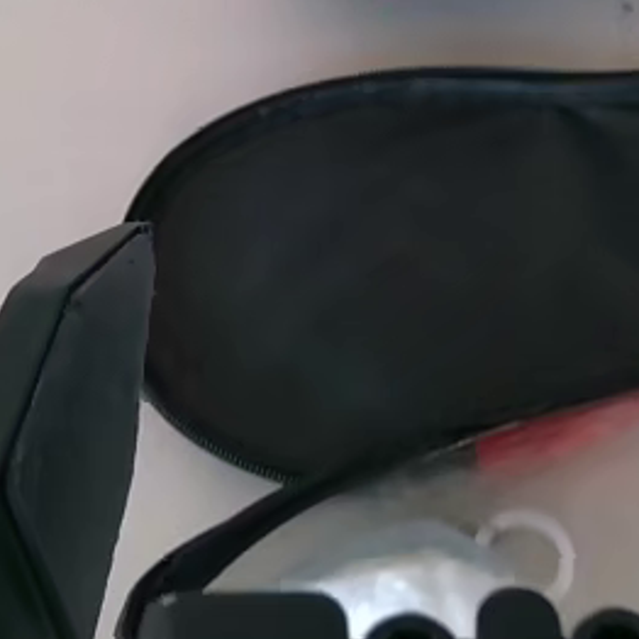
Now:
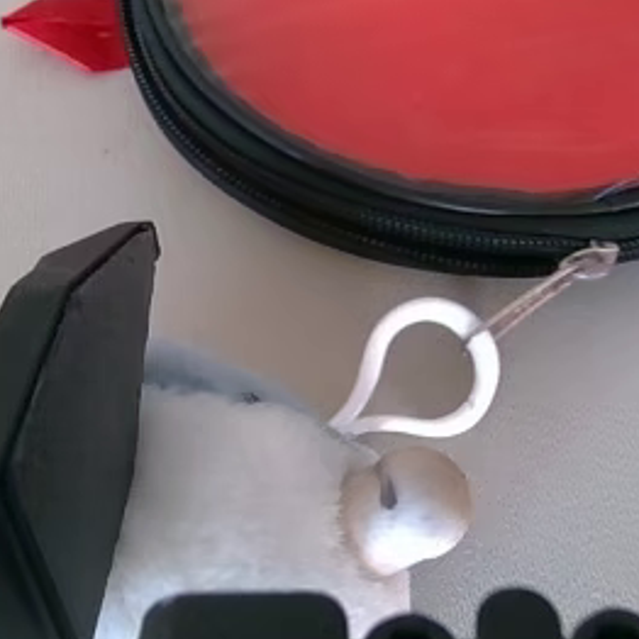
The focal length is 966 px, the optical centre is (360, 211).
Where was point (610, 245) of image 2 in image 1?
out of view
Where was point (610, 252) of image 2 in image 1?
out of view
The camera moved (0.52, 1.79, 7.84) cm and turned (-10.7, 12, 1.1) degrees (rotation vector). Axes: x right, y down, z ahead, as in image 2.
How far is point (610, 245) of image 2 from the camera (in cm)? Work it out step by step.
In image 1: out of view, so can't triangulate
Depth by eye ≈ 19.5 cm
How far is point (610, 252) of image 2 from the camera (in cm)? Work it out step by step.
In image 1: out of view, so can't triangulate
Depth by eye ≈ 19.4 cm
